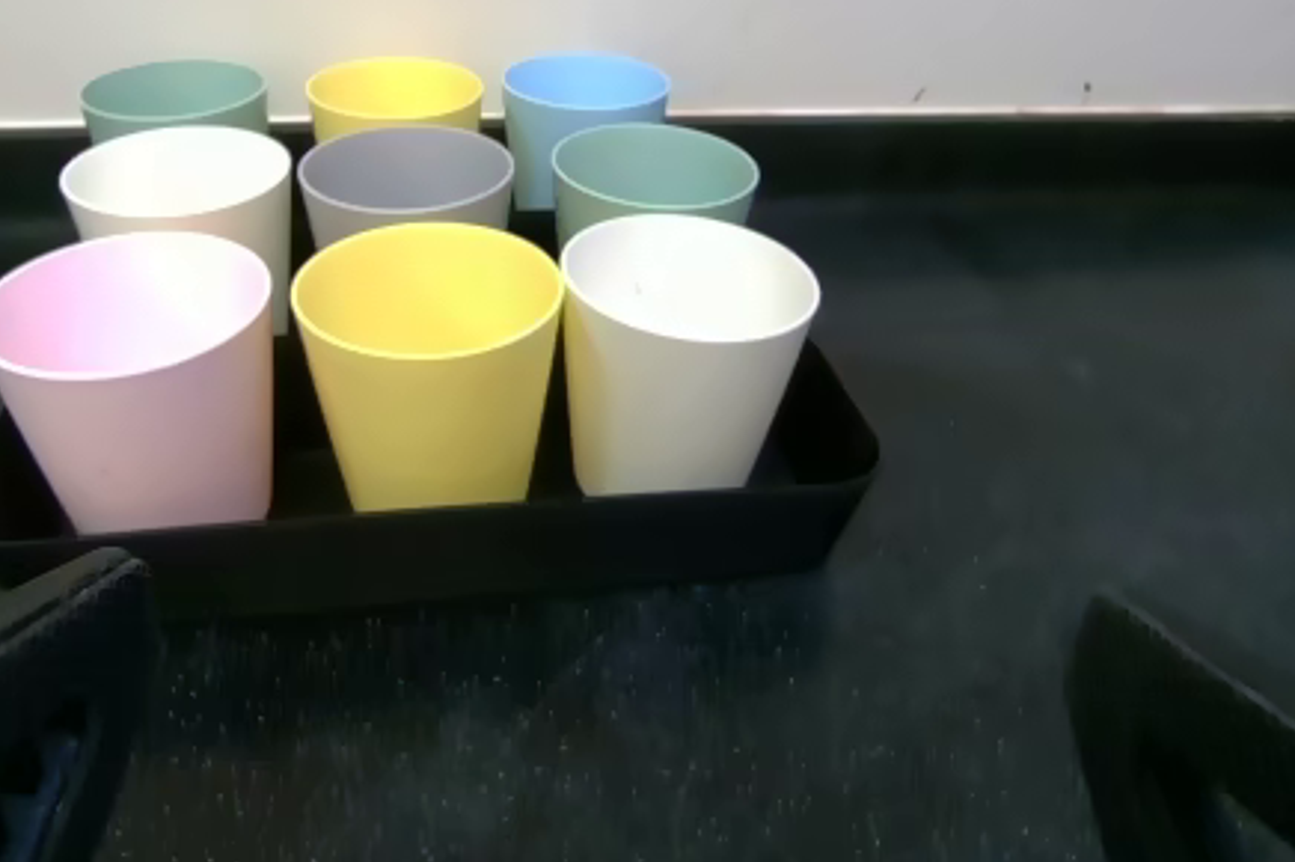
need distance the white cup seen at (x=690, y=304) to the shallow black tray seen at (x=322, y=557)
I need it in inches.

5.3in.

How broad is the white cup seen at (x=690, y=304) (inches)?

2.5in.

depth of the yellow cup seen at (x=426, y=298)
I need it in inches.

11.9in.

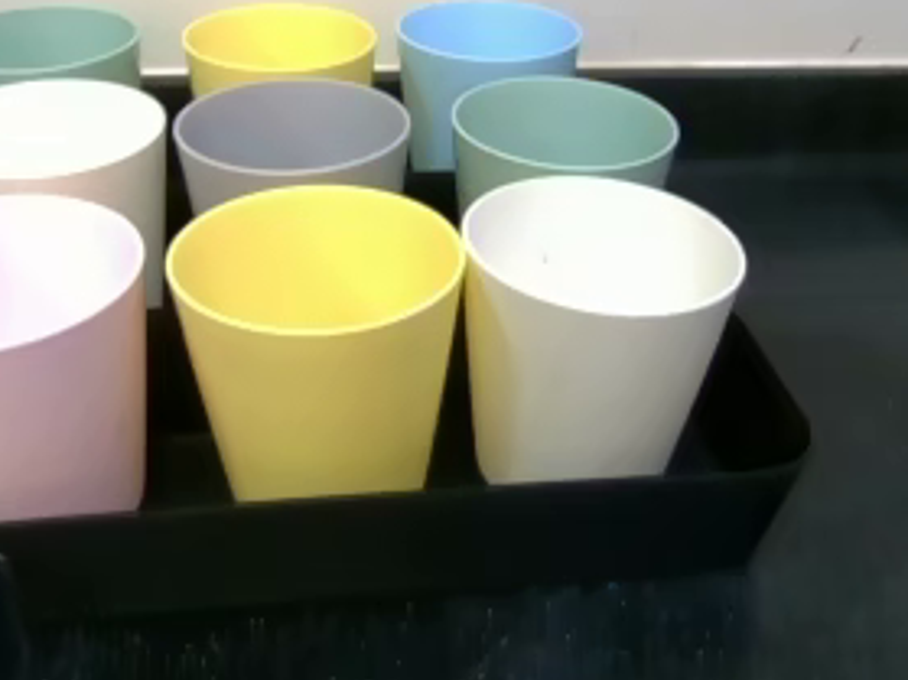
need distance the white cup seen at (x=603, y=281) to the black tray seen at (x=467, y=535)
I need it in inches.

3.3in.

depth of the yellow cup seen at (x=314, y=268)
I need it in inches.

11.9in.

